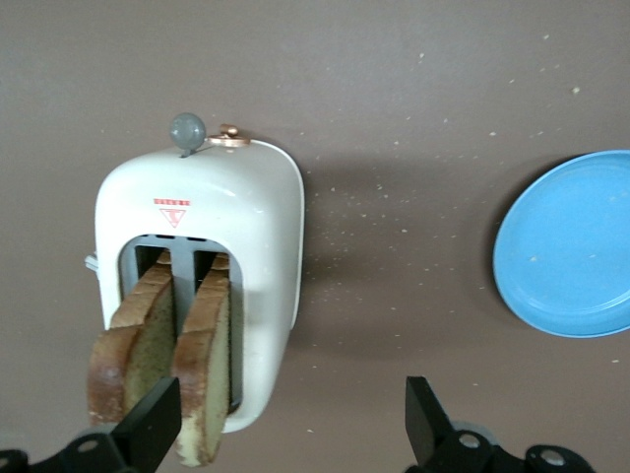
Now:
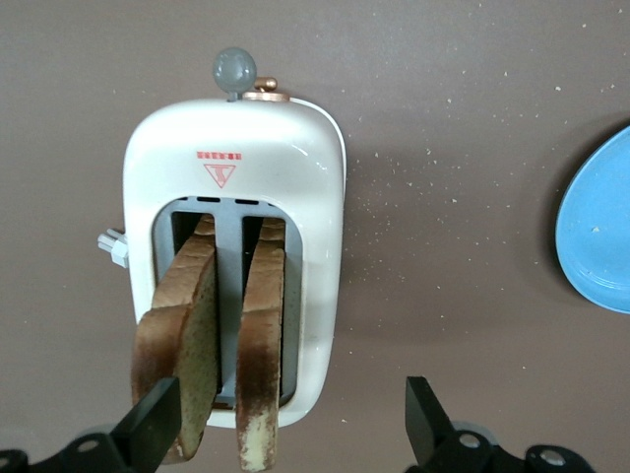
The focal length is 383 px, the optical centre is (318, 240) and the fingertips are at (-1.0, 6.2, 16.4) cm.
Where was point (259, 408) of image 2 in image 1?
[189, 412]
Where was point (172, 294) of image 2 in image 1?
[127, 316]
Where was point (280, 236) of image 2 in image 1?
[228, 267]
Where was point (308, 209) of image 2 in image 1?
[246, 246]
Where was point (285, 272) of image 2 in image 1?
[231, 297]
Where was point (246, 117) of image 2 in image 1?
[194, 172]
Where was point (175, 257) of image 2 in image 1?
[136, 284]
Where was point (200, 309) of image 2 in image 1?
[153, 329]
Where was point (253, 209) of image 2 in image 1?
[202, 245]
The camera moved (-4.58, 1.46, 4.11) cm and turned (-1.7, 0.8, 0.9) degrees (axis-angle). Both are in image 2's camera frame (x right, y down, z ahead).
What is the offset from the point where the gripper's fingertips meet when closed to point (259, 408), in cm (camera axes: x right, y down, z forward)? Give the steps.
In image 1: (189, 412)
Lens distortion: small
Corrected for the turn = (189, 412) rotated by (1.7, -0.8, -0.9) degrees = (187, 401)
Parallax in x = 187 − 259 = -72 px
Pixels from centre = 187 − 318 = -131 px
Depth = (focal length × move right − pixels from centre × move ahead) / parallax = (383 × (-4.58) − (-131) × 4.11) / (-72) = (-1754.14 − (-538.41)) / (-72) = -1215.73 / (-72) = 16.9 cm
Right of the camera = (x − centre x) × depth / focal length = (259 − 318) × 16.9 / 383 = -2.6 cm
Down from the camera = (y − centre y) × depth / focal length = (408 − 240) × 16.9 / 383 = 7.4 cm
Offset = (right, down, depth) − fingertips = (-2.6, 7.4, 16.9) − (-1.0, 6.2, 16.4) = (-1.6, 1.2, 0.5) cm
Between the fingers? maybe
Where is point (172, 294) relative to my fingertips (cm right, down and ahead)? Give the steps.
In image 1: (127, 316)
Lens distortion: small
Corrected for the turn = (127, 316) rotated by (1.7, -0.8, -0.9) degrees = (122, 308)
Parallax in x = 122 − 172 = -50 px
Pixels from centre = 122 − 318 = -196 px
Depth = (focal length × move right − pixels from centre × move ahead) / parallax = (383 × (-4.58) − (-196) × 4.11) / (-50) = (-1754.14 − (-805.56)) / (-50) = -948.58 / (-50) = 19.0 cm
Right of the camera = (x − centre x) × depth / focal length = (172 − 318) × 19.0 / 383 = -7.2 cm
Down from the camera = (y − centre y) × depth / focal length = (294 − 240) × 19.0 / 383 = 2.7 cm
Offset = (right, down, depth) − fingertips = (-7.2, 2.7, 19.0) − (-1.0, 6.2, 16.4) = (-6.2, -3.5, 2.6) cm
Between the fingers? no
